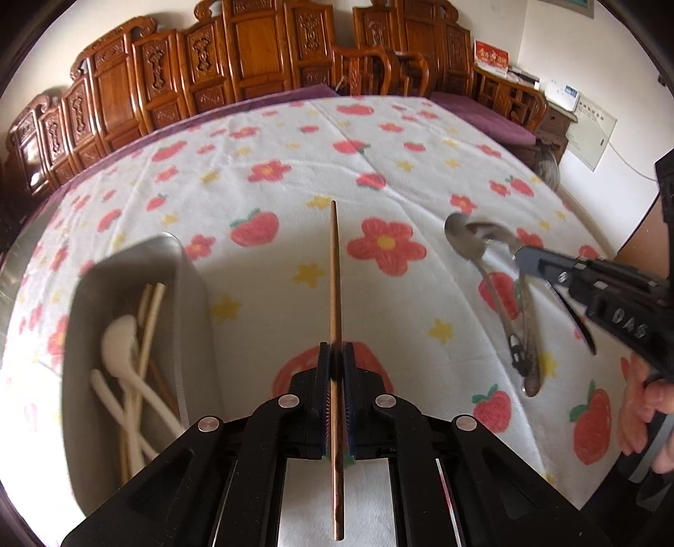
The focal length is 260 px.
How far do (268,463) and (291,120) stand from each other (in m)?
0.501

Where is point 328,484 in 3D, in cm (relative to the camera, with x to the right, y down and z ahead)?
(-0.5, 12.0, 12.3)

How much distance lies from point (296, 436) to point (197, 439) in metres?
0.031

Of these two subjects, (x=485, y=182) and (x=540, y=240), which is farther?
(x=485, y=182)

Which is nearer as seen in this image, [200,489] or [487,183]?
[200,489]

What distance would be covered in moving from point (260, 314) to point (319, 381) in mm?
110

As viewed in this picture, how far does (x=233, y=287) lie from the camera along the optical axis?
201mm

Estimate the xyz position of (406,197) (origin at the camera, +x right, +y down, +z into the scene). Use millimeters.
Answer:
(77, -98, 267)

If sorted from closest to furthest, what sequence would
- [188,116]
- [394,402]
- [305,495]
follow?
[394,402] → [305,495] → [188,116]

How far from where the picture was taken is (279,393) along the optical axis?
0.512 ft

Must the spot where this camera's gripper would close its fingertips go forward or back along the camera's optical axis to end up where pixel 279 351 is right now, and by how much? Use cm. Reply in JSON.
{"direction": "forward", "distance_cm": 4.2}

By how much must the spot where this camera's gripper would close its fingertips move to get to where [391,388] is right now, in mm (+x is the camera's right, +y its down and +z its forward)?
(36, 32, 27)

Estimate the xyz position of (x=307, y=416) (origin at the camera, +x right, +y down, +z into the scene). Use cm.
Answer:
(-0.9, 4.2, 7.6)

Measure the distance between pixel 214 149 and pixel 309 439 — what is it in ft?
1.443

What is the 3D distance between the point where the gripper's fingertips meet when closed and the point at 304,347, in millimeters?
50

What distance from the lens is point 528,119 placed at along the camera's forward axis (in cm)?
78.7

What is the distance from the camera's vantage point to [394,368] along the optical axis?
0.166 metres

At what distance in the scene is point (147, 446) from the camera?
0.116m

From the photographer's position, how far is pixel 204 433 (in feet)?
0.199

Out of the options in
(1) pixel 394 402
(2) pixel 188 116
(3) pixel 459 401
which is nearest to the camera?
(1) pixel 394 402

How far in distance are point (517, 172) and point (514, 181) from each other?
0.043m

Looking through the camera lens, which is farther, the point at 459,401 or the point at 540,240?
the point at 540,240

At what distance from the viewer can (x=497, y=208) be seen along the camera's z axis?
265 millimetres

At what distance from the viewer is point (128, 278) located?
17.5cm

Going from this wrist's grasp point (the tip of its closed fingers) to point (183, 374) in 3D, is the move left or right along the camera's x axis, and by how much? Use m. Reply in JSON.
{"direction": "left", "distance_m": 0.078}

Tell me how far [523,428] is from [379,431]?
15.1 centimetres

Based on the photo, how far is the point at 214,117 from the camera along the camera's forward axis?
757 millimetres
